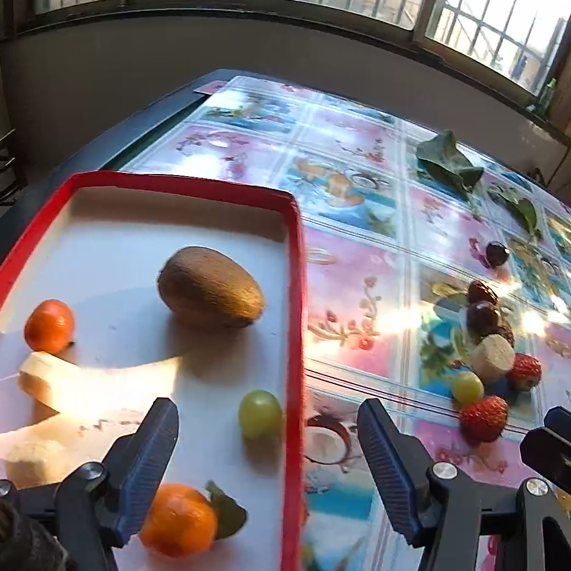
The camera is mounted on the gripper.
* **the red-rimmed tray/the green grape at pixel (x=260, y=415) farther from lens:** the red-rimmed tray
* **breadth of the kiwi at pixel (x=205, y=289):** 5.9 centimetres
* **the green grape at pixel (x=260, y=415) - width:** 2.1 centimetres
